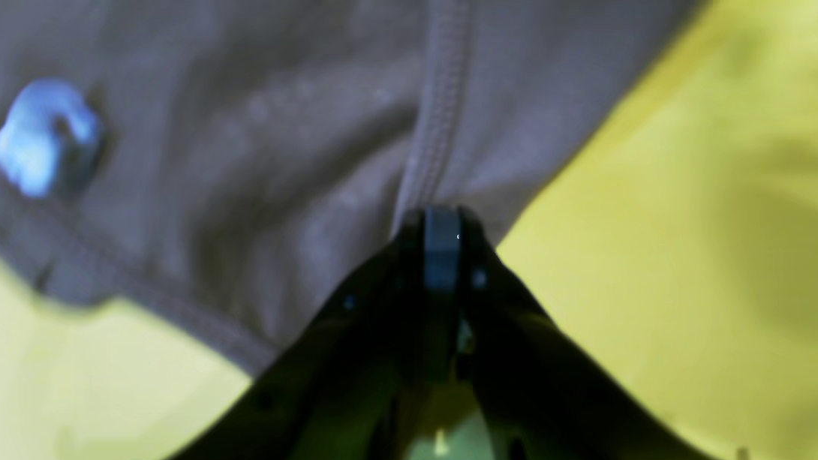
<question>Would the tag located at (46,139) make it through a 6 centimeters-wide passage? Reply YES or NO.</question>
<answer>YES</answer>
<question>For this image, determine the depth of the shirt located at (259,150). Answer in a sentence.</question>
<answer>The range from the camera to the shirt located at (259,150) is 12.7 centimeters.</answer>
